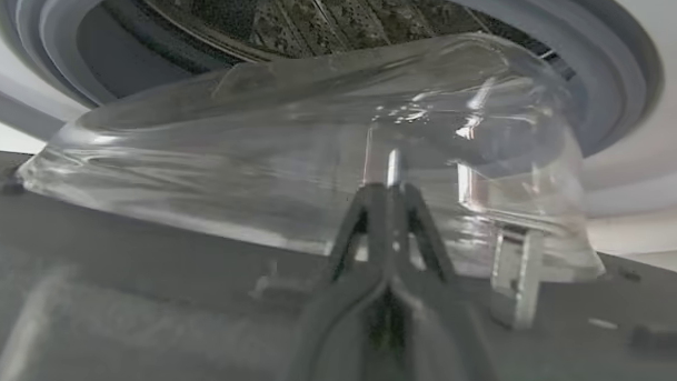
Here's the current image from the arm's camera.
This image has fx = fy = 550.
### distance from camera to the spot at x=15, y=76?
327 mm

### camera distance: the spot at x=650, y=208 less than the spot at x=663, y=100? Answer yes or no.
no

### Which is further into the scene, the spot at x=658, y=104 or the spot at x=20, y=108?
the spot at x=20, y=108

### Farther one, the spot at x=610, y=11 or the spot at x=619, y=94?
the spot at x=619, y=94

